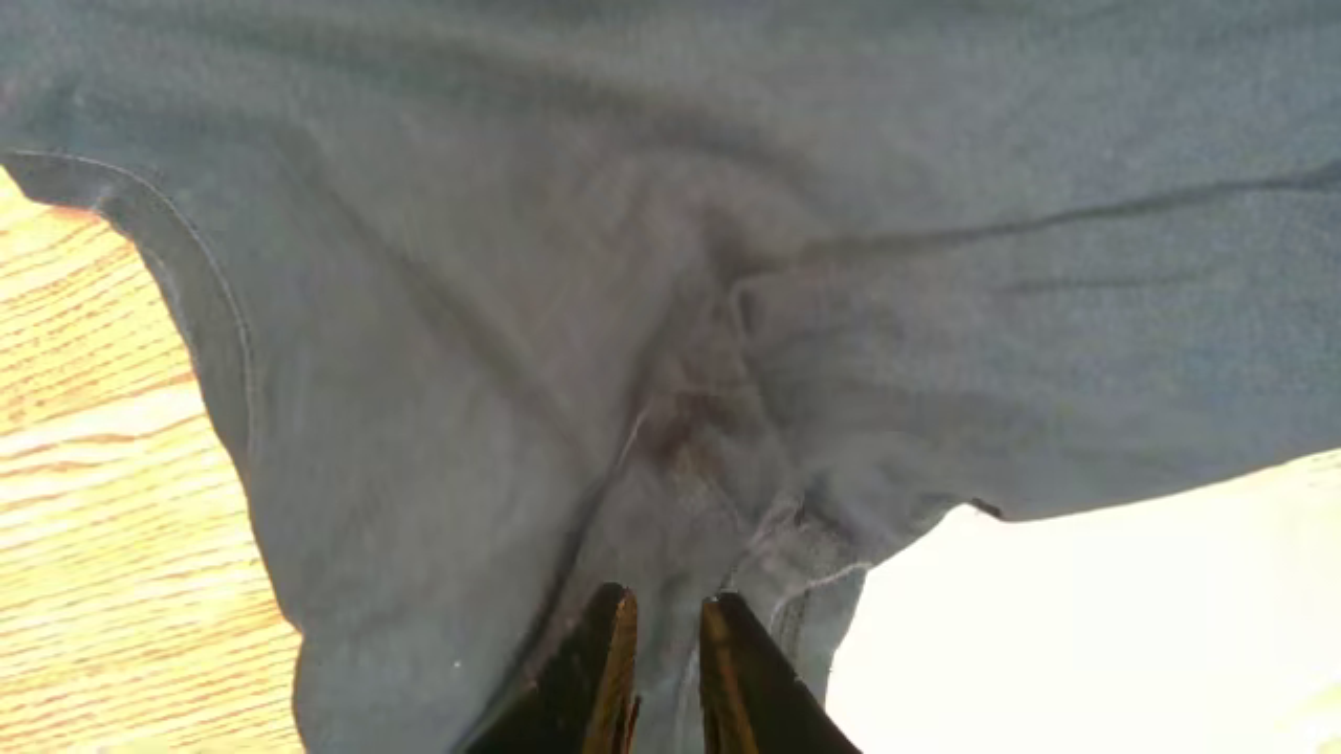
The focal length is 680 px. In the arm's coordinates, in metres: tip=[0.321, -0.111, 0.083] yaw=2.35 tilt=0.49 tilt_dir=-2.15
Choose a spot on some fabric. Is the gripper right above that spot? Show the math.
Fabric: at (667, 285)
Where the gripper would land: (705, 513)
Offset right in the image ≈ -0.012 m
Offset up in the image ≈ 0.061 m
Image right, in the arm's axes = (cos(yaw), sin(yaw)) = (cos(2.35), sin(2.35)) = (-0.703, 0.711)
Image up, in the arm's axes = (-sin(yaw), cos(yaw)) = (-0.711, -0.703)
Move = offset right × image right + offset up × image up = -0.012 × (-0.703, 0.711) + 0.061 × (-0.711, -0.703) = (-0.035, -0.051) m
Target = tip + move = (0.321, -0.111) + (-0.035, -0.051) = (0.286, -0.162) m
Length of the move = √((-0.035)² + (-0.051)²) = 0.062 m
Lined up (within 0.02 m)? 0.062 ≥ 0.02, so no
